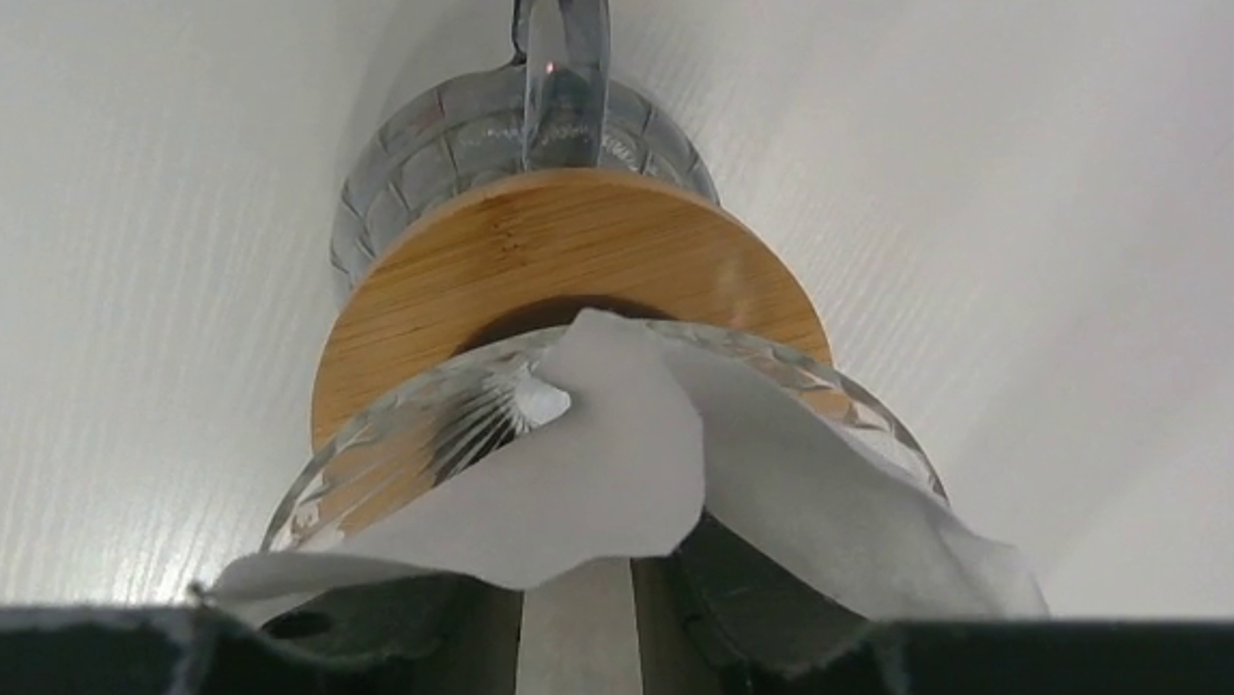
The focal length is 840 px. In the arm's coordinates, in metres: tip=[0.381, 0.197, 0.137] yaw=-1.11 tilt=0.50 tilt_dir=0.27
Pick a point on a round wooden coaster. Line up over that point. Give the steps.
Round wooden coaster: at (557, 239)
Where the gripper would land: (542, 278)
Error right in the picture: about -0.002 m
Error up in the picture: about 0.039 m
Picture right, in the arm's axes = (cos(yaw), sin(yaw)) = (cos(-1.11), sin(-1.11)) = (0.445, -0.896)
Picture up, in the arm's axes = (-sin(yaw), cos(yaw)) = (0.896, 0.445)
Move = error right * picture right + error up * picture up = -0.002 * (0.445, -0.896) + 0.039 * (0.896, 0.445) = (0.034, 0.019) m
Goal = tip + move = (0.381, 0.197) + (0.034, 0.019) = (0.415, 0.216) m
Distance to move = sqrt(0.034^2 + 0.019^2) = 0.039 m
Lined up before the move (within 0.02 m)? 0.039 >= 0.02, so no
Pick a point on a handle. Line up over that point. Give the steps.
Handle: at (562, 39)
Where the gripper would land: (542, 278)
Error right in the picture: about 0.001 m
Error up in the picture: about 0.070 m
Picture right, in the arm's axes = (cos(yaw), sin(yaw)) = (cos(-1.11), sin(-1.11)) = (0.445, -0.896)
Picture up, in the arm's axes = (-sin(yaw), cos(yaw)) = (0.896, 0.445)
Move = error right * picture right + error up * picture up = 0.001 * (0.445, -0.896) + 0.070 * (0.896, 0.445) = (0.063, 0.030) m
Goal = tip + move = (0.381, 0.197) + (0.063, 0.030) = (0.444, 0.227) m
Distance to move = sqrt(0.063^2 + 0.030^2) = 0.070 m
Lined up before the move (within 0.02 m)? 0.070 >= 0.02, so no
